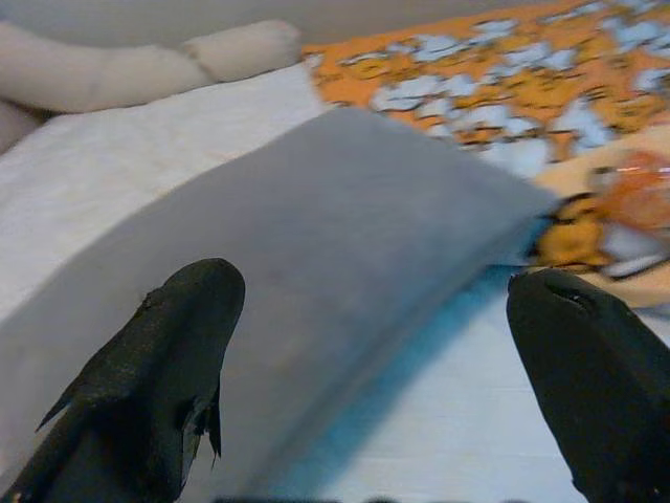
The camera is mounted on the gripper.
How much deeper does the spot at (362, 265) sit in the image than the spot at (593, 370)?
18.9 centimetres.

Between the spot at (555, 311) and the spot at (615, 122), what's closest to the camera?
The spot at (555, 311).

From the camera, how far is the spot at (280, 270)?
25.0 centimetres.

